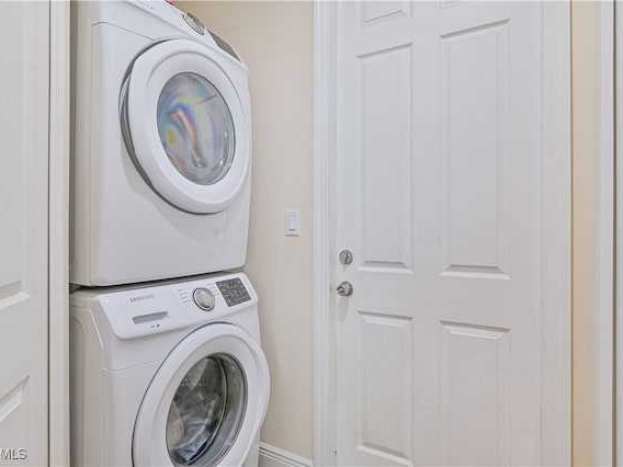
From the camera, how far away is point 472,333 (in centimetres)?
135

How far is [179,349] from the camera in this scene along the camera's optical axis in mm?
1088

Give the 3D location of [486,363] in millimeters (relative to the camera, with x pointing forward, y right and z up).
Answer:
(1329, 588, -438)

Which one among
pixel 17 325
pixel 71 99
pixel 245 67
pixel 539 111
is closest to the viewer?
pixel 17 325

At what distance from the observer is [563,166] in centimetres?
121

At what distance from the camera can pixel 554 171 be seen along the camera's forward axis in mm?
1224

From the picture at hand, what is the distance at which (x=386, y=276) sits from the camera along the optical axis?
148cm

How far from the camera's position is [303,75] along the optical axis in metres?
1.61

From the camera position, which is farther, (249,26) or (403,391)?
(249,26)

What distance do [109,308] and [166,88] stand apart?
670mm

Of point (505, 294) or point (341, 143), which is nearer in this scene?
point (505, 294)

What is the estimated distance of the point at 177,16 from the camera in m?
1.25

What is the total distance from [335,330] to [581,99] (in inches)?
44.6

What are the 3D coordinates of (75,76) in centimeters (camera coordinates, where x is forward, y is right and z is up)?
(106, -65, 43)

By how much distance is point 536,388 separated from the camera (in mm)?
1258

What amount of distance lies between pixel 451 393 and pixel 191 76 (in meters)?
1.39

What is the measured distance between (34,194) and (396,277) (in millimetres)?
1143

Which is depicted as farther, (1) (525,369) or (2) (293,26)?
(2) (293,26)

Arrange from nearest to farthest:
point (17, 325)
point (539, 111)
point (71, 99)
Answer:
point (17, 325), point (71, 99), point (539, 111)

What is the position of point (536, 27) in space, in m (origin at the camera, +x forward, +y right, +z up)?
(1.25, 0.71, 0.65)

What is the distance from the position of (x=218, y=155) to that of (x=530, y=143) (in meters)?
1.03

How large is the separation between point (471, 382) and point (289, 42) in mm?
1485

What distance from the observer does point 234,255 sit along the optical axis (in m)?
1.44
